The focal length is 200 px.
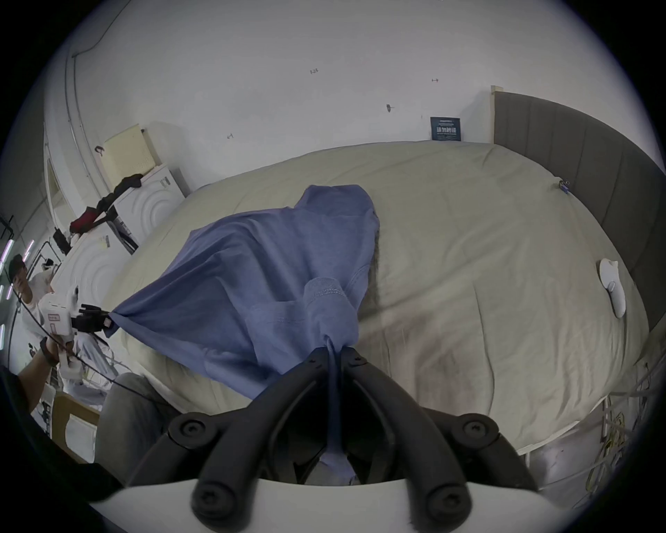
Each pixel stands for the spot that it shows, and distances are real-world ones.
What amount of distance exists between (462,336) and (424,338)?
49 mm

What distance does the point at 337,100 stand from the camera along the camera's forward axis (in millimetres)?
783

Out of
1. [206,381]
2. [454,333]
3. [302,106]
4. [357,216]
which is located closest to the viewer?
[454,333]

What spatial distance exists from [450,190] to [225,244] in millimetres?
519

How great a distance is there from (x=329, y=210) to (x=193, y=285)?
0.296 meters

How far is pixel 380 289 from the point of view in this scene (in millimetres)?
274

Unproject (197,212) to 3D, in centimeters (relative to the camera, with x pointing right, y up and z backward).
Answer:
(-62.5, 25.3, -75.0)

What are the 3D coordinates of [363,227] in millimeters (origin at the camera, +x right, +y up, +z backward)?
(51, 67, -327)

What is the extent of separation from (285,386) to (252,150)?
1.346m

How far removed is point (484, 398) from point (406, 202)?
385mm

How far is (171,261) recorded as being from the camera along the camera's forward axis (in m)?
0.494

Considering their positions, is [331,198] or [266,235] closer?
[266,235]

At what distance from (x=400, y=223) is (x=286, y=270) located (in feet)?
0.751

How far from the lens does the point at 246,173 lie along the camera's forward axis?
1003mm

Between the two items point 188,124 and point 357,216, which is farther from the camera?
point 188,124

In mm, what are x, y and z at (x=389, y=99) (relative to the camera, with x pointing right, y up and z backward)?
(286, 852, -737)

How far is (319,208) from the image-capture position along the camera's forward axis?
380mm

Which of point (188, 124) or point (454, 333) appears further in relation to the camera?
point (188, 124)

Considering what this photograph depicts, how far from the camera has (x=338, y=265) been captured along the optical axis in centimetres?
27.3

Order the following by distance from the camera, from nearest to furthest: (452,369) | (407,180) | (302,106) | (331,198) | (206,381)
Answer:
1. (452,369)
2. (206,381)
3. (331,198)
4. (407,180)
5. (302,106)

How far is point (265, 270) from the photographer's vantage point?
30.0cm

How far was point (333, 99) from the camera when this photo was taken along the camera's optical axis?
30.73 inches

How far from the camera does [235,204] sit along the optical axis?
25.30 inches
